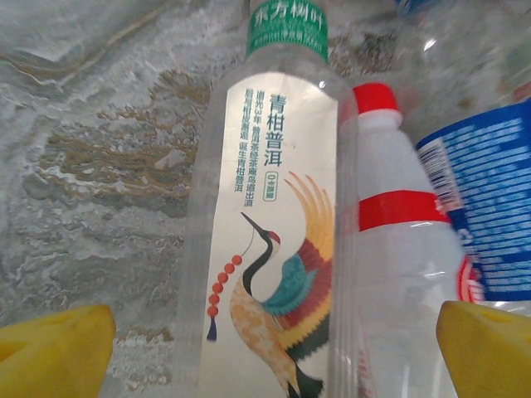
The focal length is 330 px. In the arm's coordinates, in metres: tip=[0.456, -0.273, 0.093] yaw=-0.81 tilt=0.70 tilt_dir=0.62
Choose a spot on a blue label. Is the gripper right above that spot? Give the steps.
Blue label: pixel (489, 207)
Spot straight below the gripper: (271, 319)
Error right in the image ~ 0.092 m
Error up in the image ~ 0.040 m
Image right, in the arm's axes = (cos(yaw), sin(yaw)) = (cos(-0.81), sin(-0.81)) = (0.689, -0.724)
Image up, in the arm's axes = (-sin(yaw), cos(yaw)) = (0.724, 0.689)
Move = error right * image right + error up * image up = 0.092 * (0.689, -0.724) + 0.040 * (0.724, 0.689) = (0.092, -0.039) m
New position = tip + move = (0.456, -0.273) + (0.092, -0.039) = (0.548, -0.312) m
Length of the move = sqrt(0.092**2 + (-0.039)**2) = 0.100 m
Lined up (within 0.02 m)? 0.100 >= 0.02, so no
